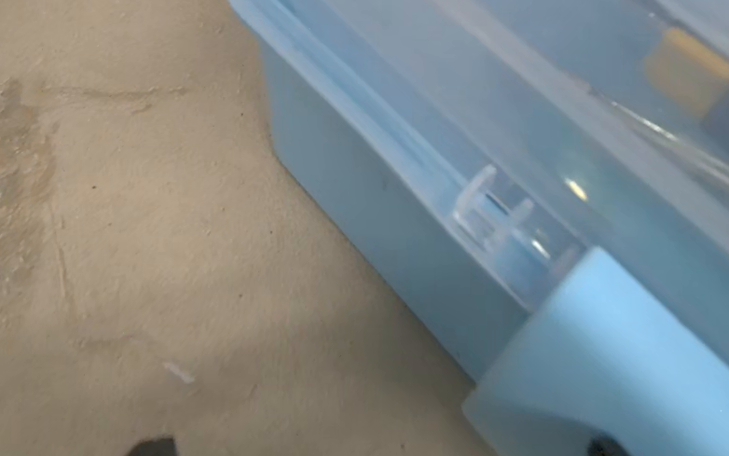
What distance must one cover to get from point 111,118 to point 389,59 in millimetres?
128

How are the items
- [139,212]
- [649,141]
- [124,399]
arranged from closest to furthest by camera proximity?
[649,141] → [124,399] → [139,212]

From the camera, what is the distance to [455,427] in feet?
0.564

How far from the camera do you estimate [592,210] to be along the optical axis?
9.8cm

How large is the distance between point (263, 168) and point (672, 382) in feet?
0.464

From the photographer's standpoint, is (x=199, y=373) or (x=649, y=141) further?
(x=199, y=373)

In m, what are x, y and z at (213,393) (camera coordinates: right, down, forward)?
(-0.039, 0.038, 0.173)

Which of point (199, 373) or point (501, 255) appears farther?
point (199, 373)

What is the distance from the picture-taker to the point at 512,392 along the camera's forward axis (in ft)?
0.355

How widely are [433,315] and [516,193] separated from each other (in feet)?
0.226

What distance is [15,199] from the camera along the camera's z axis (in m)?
0.193

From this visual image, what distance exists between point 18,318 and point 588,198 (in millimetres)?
154

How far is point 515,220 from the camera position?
10.7 cm

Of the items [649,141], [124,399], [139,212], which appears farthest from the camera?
[139,212]

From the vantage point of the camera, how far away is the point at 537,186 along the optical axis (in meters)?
0.103

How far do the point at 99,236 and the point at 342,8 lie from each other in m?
0.111

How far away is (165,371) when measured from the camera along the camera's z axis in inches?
6.87

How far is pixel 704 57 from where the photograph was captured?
0.256 ft

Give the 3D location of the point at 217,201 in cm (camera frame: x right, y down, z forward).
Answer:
(-4.5, -0.9, 19.6)

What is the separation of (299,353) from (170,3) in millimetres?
136

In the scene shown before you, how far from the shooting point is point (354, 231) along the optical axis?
181 mm

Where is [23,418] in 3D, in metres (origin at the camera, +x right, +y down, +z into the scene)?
(-0.085, 0.043, 0.168)

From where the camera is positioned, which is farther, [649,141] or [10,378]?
[10,378]
